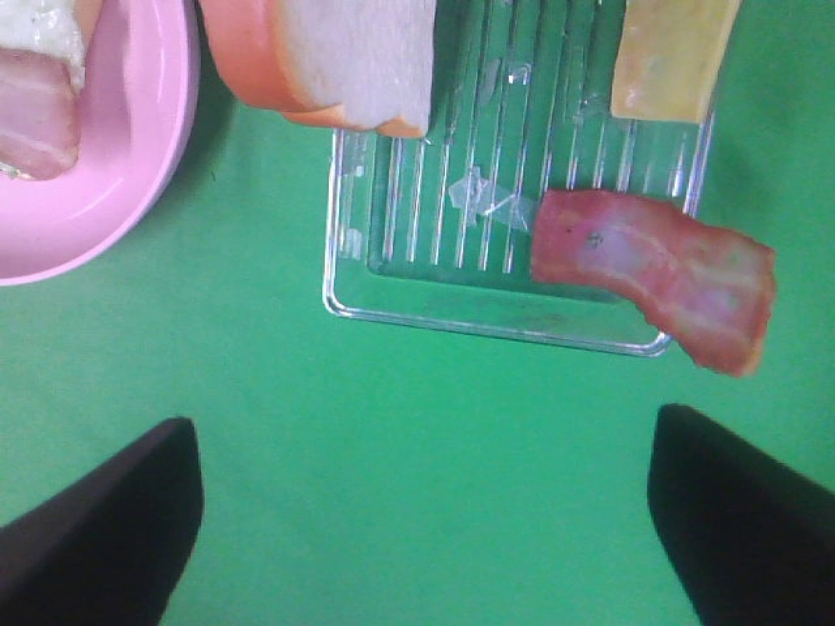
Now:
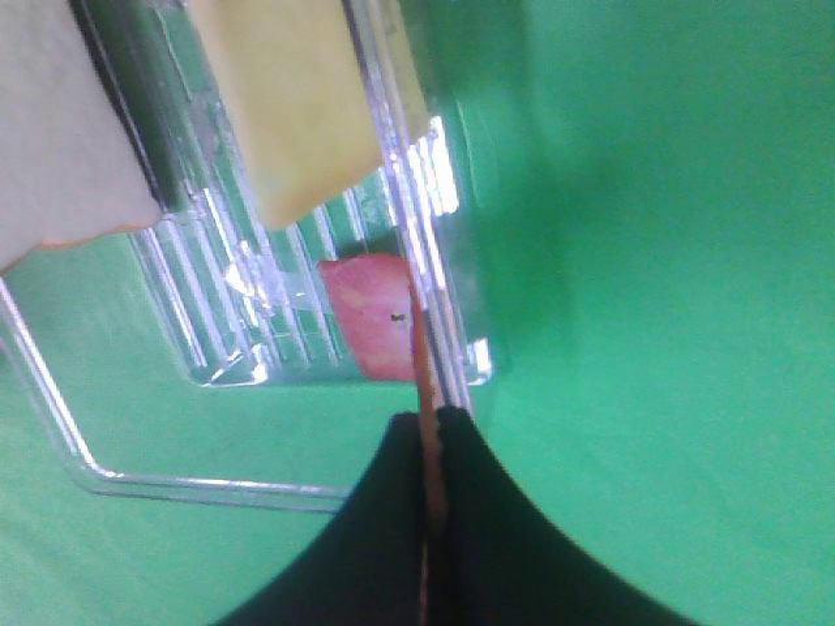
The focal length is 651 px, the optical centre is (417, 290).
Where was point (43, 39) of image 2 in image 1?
out of view
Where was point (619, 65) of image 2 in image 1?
[772, 118]
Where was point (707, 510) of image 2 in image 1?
[731, 412]
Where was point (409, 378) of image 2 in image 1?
[575, 286]
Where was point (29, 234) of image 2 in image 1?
[411, 104]
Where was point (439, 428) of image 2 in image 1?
on the gripper
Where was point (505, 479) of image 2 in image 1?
on the gripper
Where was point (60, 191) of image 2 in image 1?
[424, 85]
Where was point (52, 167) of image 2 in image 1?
[428, 68]
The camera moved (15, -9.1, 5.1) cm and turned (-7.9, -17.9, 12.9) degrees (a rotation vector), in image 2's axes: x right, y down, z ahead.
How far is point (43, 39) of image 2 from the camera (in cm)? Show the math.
Same point in image 1: out of view, so can't triangulate
Depth by eye: about 16.9 cm
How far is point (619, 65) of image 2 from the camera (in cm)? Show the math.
Same point in image 1: (772, 118)
Lens distortion: small
With the camera's turn undone = (772, 118) rotated by (7.9, 17.9, -12.9) degrees = (1058, -176)
Disparity in x = 1058 - 619 = 439 px
Pixels from centre = 1058 - 417 = 641 px
Depth = (focal length * move right - pixels from centre * move ahead) / disparity = (651 * 15 - 641 * 5.1) / 439 = (9765 - 3269.1) / 439 = 6495.9 / 439 = 14.8 cm
